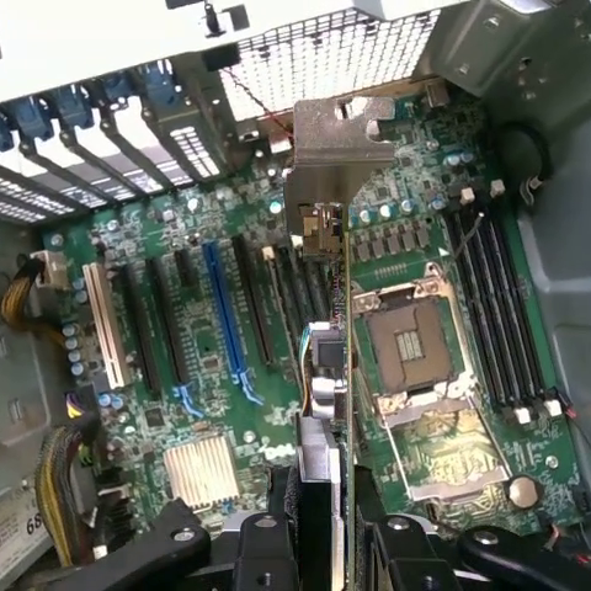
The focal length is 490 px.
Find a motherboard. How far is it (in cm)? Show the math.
Location: (191, 302)
Opposite edges: (93, 406), (533, 300)
Size in the image = √((533 − 93)² + (406 − 300)²) = 453 px
Actual size ≈ 31.1 cm
Depth = focal length × actual size ÷ size in the image = 490 × 31.1 ÷ 453 = 33.6 cm
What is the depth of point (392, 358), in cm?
32.9
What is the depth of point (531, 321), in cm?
32.7
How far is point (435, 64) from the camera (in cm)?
28.0
